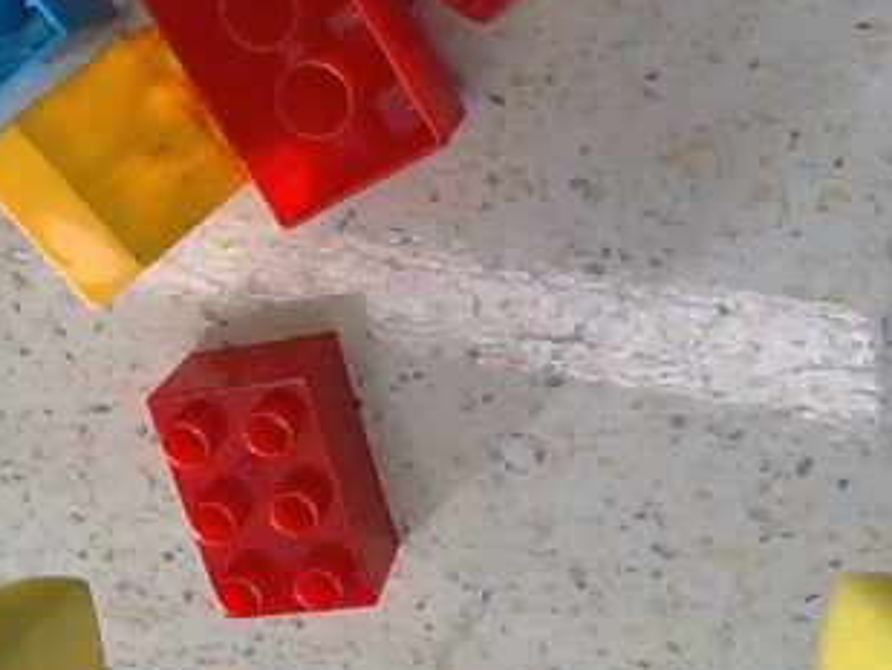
Reading the image from its right edge, does the yellow brick located at (105, 174) come later than the long red brick located at (269, 30)?
(A) yes (B) no
(A) yes
Which way, leftward or rightward in the camera's view, must the yellow brick located at (105, 174) be slid to knock into the long red brick located at (269, 30)?
(A) rightward (B) leftward
(A) rightward
